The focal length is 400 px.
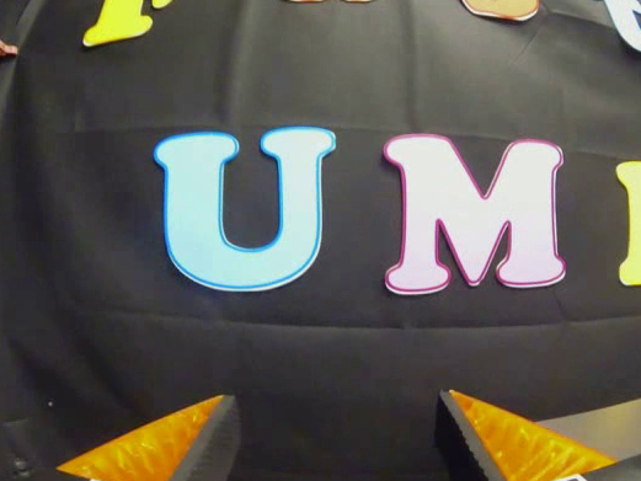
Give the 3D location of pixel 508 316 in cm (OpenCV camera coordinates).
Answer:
(34.9, 16.4, 68.2)

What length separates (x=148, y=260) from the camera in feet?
2.290

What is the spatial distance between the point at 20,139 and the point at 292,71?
64.5 cm

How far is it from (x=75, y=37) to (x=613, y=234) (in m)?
1.308

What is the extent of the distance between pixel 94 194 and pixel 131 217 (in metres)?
0.104

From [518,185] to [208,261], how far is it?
0.590 m

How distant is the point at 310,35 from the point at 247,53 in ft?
0.424

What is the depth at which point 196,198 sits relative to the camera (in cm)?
69.4

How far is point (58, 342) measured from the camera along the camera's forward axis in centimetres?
70.3

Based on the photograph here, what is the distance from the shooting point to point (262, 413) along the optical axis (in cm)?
69.5

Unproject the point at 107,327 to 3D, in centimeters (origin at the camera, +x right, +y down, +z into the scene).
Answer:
(-42.2, 19.7, 70.0)

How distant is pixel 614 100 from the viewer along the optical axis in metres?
0.670

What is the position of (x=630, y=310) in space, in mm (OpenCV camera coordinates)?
(667, 177, 669)

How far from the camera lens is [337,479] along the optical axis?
2.271 feet

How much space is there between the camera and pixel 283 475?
0.695m

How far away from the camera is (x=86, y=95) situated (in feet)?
2.311

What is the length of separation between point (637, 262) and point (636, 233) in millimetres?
74

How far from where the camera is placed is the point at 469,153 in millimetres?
686
